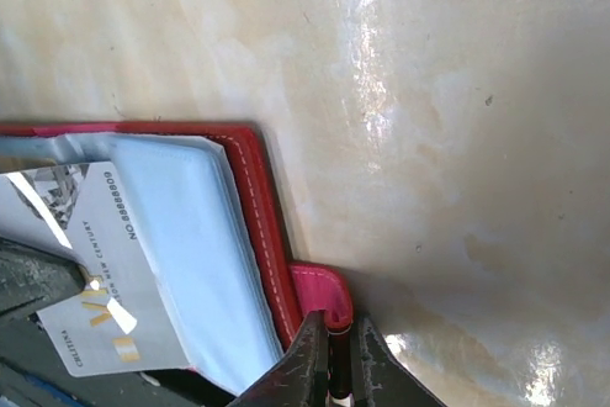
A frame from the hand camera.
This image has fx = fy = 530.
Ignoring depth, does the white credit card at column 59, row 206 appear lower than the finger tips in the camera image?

No

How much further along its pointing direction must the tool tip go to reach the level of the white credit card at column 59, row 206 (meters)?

0.045 m

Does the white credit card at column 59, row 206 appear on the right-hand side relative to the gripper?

No

